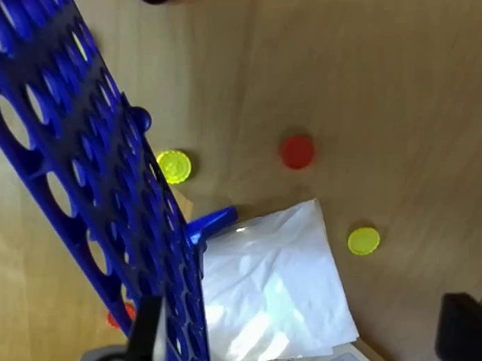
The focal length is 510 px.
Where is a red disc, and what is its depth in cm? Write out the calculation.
Location: (297, 149)
Edge pixels: (281, 158), (314, 147)
Size in the image = √((314 − 281)² + (158 − 147)²) = 35 px
True size ≈ 3.1 cm
Depth = focal length × true size / size in the image = 510 × 3.1 / 35 = 45.2 cm
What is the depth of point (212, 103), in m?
0.434
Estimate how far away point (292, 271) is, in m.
0.520
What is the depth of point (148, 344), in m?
0.126
